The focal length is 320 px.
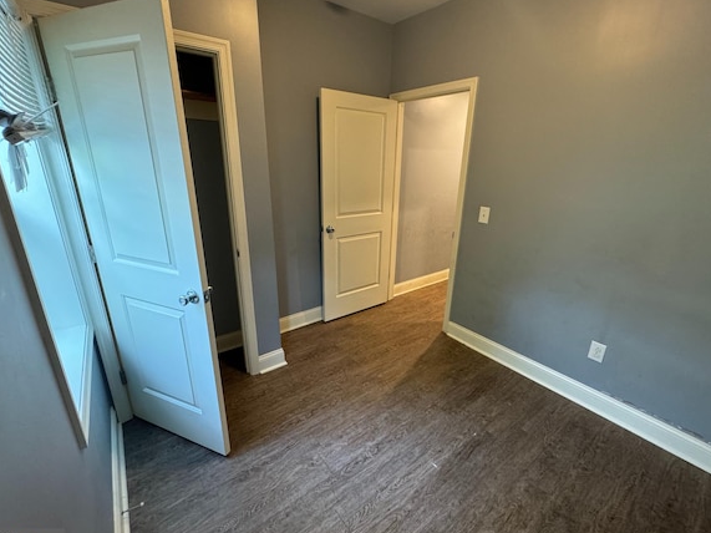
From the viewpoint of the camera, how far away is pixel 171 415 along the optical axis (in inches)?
68.7

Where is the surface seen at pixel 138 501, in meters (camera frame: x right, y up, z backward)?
(-0.96, -1.04, -1.46)

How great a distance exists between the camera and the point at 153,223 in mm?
1391

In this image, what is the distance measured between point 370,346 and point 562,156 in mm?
1907

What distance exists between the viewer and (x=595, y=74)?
1675mm

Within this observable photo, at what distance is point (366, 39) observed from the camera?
8.58 feet

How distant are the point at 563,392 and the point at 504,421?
546 mm

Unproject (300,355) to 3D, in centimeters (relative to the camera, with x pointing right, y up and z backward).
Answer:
(-42, -69, -251)

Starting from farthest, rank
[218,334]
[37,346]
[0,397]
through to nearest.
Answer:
1. [218,334]
2. [37,346]
3. [0,397]

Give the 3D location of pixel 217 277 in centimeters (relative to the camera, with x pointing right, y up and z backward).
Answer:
(-106, -8, -249)

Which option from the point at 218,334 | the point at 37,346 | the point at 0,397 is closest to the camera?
the point at 0,397

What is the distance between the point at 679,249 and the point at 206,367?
7.88ft

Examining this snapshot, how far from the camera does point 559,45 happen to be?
1784 mm

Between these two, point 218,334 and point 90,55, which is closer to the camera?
point 90,55

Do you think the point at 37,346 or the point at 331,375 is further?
the point at 331,375

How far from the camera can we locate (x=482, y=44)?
2.13 meters

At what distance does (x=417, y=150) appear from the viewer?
3.23 m

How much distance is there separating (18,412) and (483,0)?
9.71 feet

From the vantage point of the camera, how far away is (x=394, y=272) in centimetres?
341

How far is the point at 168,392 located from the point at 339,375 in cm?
104

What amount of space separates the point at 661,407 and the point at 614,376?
0.79 ft

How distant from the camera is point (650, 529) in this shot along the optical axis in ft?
4.40
